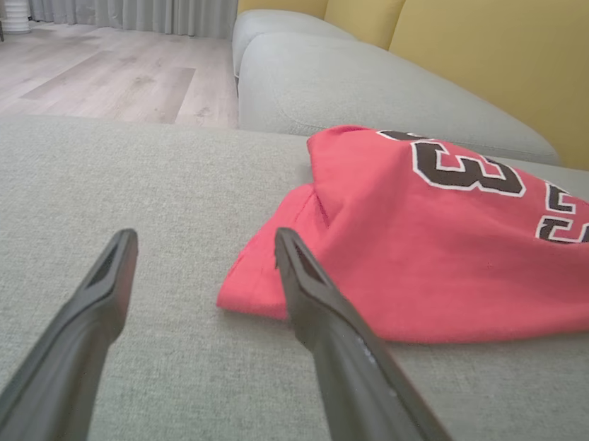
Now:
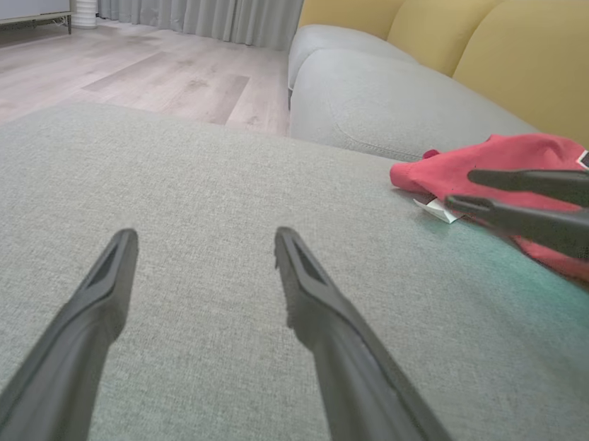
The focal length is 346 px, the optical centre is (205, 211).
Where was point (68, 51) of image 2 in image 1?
[2, 60]
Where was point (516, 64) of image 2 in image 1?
[445, 32]
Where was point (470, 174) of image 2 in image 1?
moved
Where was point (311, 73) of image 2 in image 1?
[253, 59]
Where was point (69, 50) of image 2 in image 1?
[3, 58]
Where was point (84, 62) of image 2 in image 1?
[21, 69]
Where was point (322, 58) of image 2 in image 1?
[262, 43]
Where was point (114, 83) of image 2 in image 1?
[56, 88]
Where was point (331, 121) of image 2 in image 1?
[276, 106]
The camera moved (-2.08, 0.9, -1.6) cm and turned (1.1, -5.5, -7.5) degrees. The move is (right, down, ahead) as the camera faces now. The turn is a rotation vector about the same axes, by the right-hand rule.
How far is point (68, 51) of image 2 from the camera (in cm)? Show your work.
In image 1: (2, 60)
Lens distortion: small
With the camera's turn undone = (2, 60) rotated by (-1.1, 5.5, 7.5) degrees = (65, 53)
Parallax in x = 65 - 68 = -3 px, too small to triangulate
Estimated depth ≈ 219.9 cm
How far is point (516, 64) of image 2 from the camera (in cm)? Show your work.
In image 1: (445, 32)
Lens distortion: too large to triangulate
Estimated depth ≈ 100.8 cm
